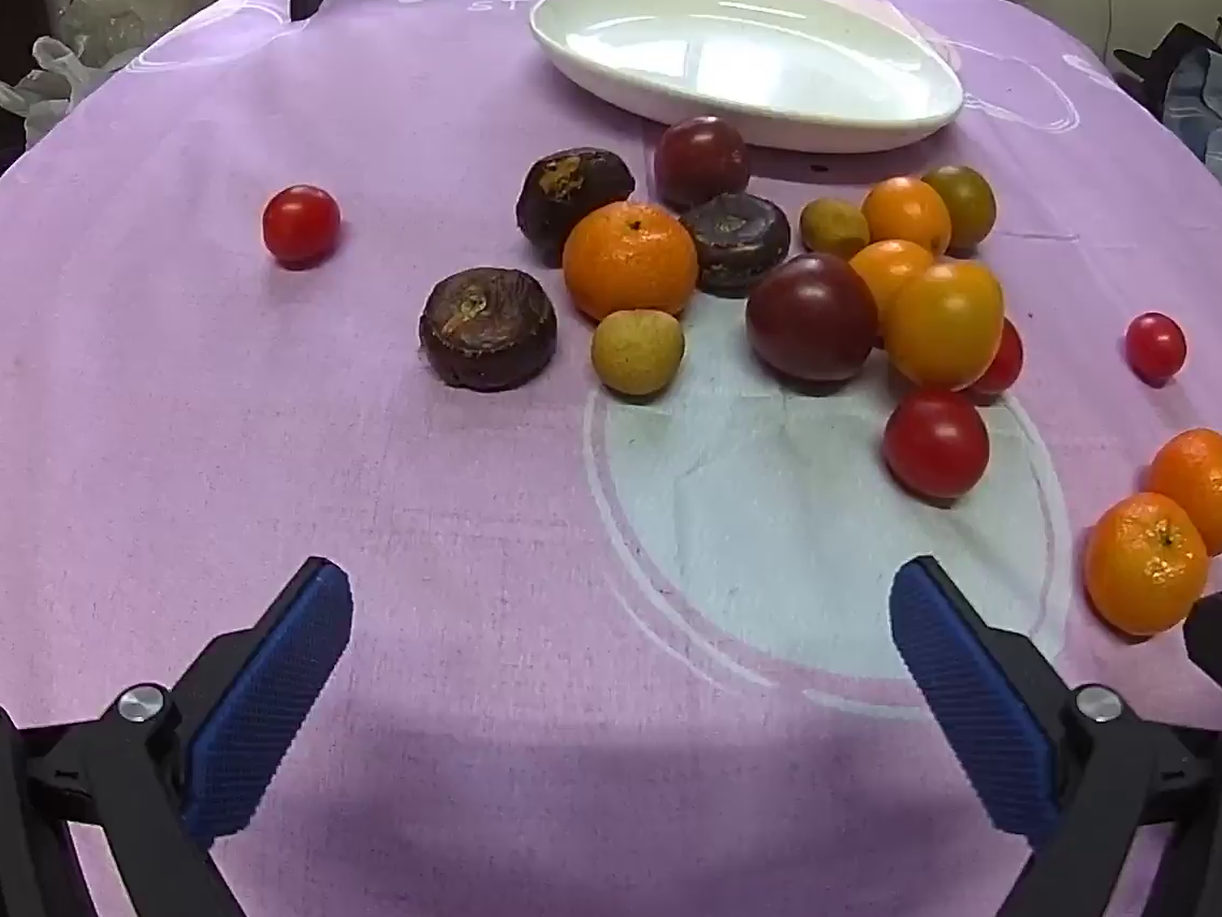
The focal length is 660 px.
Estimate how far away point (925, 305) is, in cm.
17.6
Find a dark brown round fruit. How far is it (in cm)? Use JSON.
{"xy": [488, 326], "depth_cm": 19.0}
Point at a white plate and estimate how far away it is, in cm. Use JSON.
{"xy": [810, 74], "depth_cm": 36.9}
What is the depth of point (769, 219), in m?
0.231
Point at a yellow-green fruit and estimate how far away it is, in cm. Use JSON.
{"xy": [637, 346], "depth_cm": 18.7}
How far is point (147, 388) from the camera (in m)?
0.188
